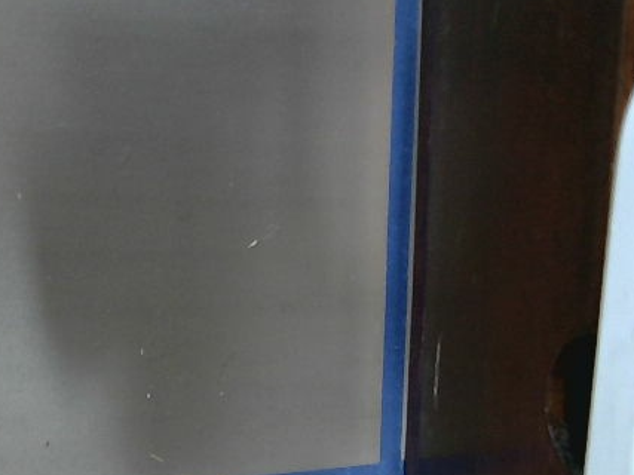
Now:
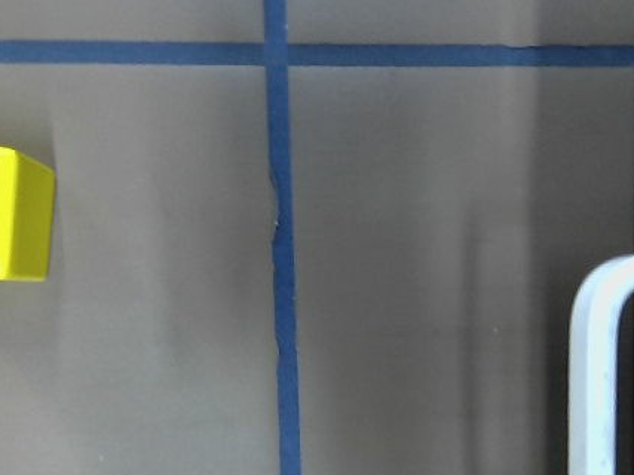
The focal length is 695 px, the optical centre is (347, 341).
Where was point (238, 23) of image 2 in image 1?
out of view
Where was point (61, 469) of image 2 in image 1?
out of view
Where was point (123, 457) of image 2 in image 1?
out of view
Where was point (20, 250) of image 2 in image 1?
out of view
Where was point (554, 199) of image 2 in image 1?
[111, 13]
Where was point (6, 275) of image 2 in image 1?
out of view
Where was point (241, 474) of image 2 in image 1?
out of view
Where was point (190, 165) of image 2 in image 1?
out of view
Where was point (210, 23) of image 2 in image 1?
out of view
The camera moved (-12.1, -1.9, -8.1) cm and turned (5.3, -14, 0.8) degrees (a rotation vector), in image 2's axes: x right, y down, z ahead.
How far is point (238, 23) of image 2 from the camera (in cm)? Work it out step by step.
Match in image 1: out of view, so can't triangulate
Depth ~ 31.4 cm
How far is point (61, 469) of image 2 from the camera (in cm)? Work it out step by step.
Match in image 1: out of view, so can't triangulate
Depth ~ 33.1 cm
